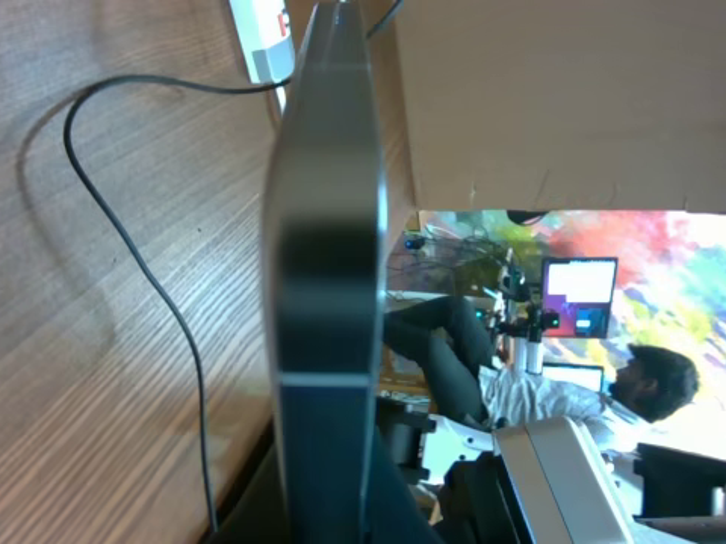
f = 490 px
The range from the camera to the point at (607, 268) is 2.49 m.
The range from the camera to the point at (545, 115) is 0.79 m.
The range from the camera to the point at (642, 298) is 2.61 m.
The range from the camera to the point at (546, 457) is 0.14 m.
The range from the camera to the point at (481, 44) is 0.76 m.
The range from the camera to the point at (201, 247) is 0.41 m.
